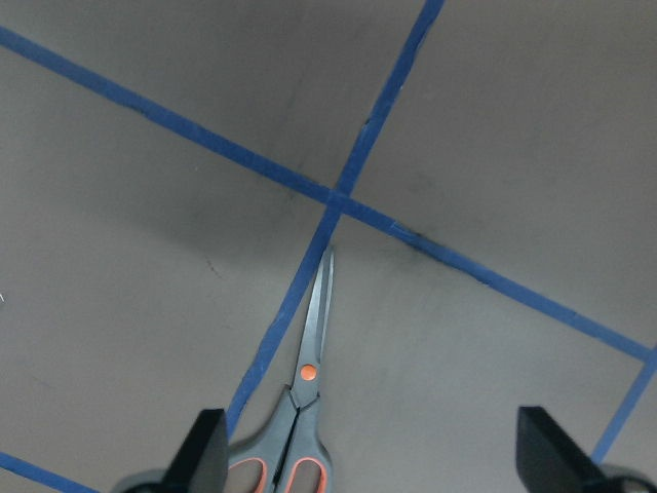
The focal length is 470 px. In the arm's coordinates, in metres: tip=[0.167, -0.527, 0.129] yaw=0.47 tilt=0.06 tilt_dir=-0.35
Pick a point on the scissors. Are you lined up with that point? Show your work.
Scissors: pixel (288, 442)
Going straight down, the gripper lands at: (342, 306)
Offset right in the picture ≈ -0.035 m
Offset up in the picture ≈ -0.087 m
Picture right, in the arm's axes = (cos(yaw), sin(yaw)) = (cos(0.47), sin(0.47)) = (0.892, 0.453)
Picture up, in the arm's axes = (-sin(yaw), cos(yaw)) = (-0.453, 0.892)
Move = offset right × picture right + offset up × picture up = -0.035 × (0.892, 0.453) + (-0.087) × (-0.453, 0.892) = (0.008, -0.093) m
Goal = tip + move = (0.167, -0.527) + (0.008, -0.093) = (0.175, -0.620) m
Distance to move = √(0.008² + (-0.093)²) = 0.093 m
Lined up (within 0.02 m)? 0.093 ≥ 0.02, so no
